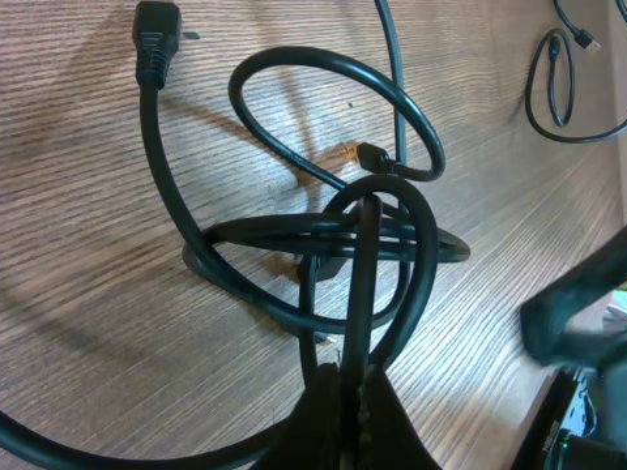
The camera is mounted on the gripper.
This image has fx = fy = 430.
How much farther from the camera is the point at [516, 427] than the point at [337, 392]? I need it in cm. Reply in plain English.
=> Roughly 34 cm farther from the camera.
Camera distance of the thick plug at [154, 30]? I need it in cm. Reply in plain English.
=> 15 cm.
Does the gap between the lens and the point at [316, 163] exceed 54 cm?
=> no
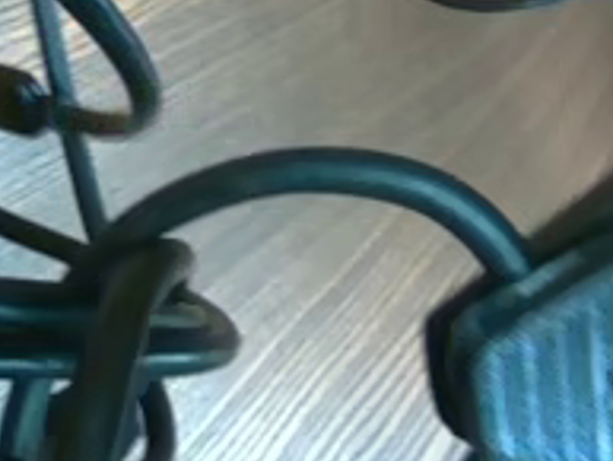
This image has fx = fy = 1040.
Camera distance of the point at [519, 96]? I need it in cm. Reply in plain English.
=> 63 cm.
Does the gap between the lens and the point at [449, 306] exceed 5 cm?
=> yes
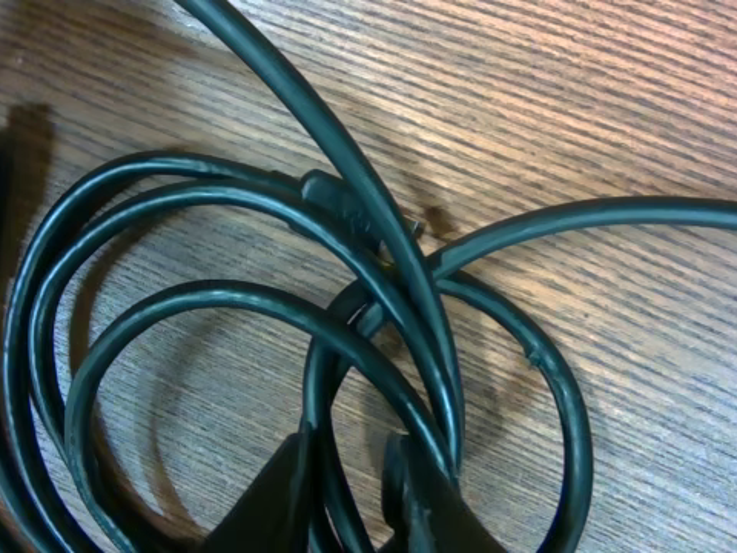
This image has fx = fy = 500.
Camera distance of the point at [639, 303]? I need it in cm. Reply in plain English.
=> 11 cm.
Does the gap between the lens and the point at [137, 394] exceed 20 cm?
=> no
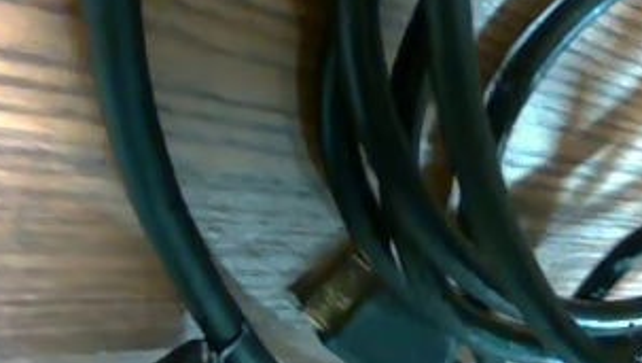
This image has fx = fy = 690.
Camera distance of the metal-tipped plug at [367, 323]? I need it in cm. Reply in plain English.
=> 11 cm.
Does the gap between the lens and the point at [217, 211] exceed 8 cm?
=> yes
